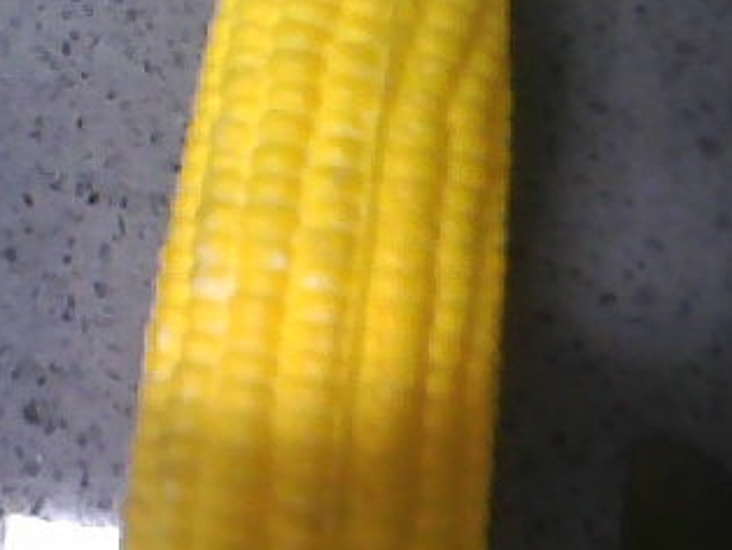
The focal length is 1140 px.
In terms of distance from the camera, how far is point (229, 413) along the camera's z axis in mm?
146

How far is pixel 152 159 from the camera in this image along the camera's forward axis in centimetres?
20.2

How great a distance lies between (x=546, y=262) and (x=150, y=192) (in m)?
0.070

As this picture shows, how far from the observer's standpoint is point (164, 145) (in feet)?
0.663

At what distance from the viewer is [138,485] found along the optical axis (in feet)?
0.503

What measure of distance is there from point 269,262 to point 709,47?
85 millimetres

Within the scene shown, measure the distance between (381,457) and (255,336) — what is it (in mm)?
22

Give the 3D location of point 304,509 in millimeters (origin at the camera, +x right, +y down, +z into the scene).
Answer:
(-8, 29, 142)

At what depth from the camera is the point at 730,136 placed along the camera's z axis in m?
0.185

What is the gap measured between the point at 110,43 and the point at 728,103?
0.106 meters

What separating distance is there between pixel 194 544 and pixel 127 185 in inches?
3.17

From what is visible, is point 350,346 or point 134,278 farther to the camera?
point 134,278

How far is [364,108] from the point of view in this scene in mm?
151

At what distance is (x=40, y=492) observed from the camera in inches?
7.85

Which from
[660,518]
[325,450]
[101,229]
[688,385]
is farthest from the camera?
[101,229]

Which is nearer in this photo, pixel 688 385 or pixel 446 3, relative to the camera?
pixel 446 3

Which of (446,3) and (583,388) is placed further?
(583,388)

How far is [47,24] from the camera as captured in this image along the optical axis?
0.687ft

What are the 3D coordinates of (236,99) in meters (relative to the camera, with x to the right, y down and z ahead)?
(-0.018, -0.024, 0.155)

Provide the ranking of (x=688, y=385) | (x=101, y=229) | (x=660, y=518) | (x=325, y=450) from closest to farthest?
(x=660, y=518) → (x=325, y=450) → (x=688, y=385) → (x=101, y=229)

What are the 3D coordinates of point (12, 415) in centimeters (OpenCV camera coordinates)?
(-6.3, 2.5, 20.2)

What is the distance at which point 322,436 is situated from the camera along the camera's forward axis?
5.65 inches

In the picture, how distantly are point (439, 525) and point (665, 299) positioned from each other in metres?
0.058
